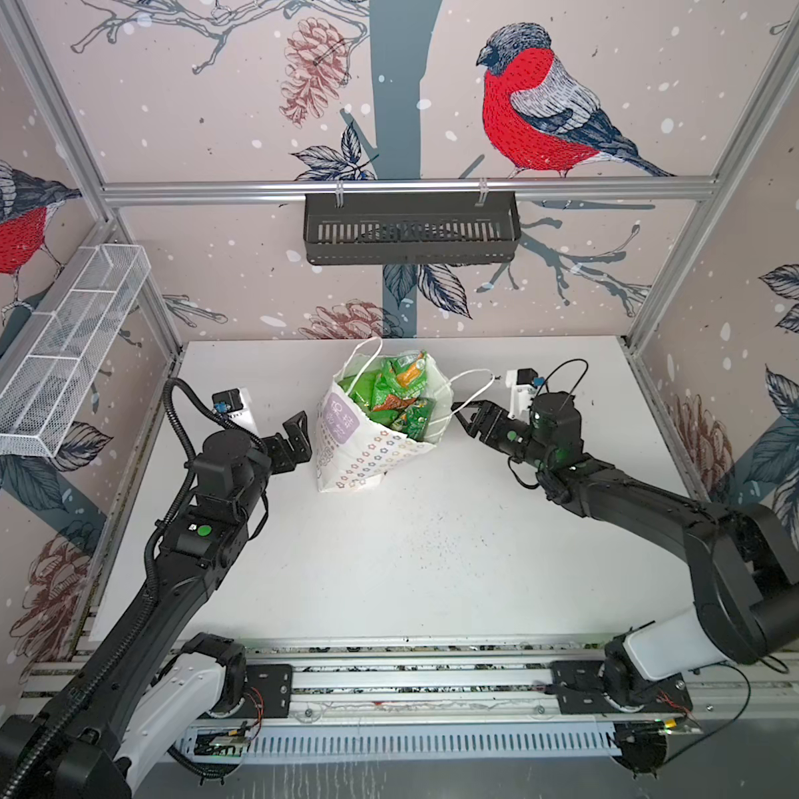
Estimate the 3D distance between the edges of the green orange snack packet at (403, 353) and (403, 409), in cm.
10.3
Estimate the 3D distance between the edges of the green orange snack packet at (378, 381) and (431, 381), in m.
0.108
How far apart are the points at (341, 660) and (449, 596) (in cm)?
21.0
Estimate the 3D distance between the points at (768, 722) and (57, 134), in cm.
150.7
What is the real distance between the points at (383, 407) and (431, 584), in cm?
32.3
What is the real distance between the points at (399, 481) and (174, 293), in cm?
68.7
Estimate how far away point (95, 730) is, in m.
0.399
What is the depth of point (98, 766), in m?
0.379
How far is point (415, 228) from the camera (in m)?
1.065
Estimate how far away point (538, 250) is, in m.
1.076
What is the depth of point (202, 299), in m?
1.168
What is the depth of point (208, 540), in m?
0.557
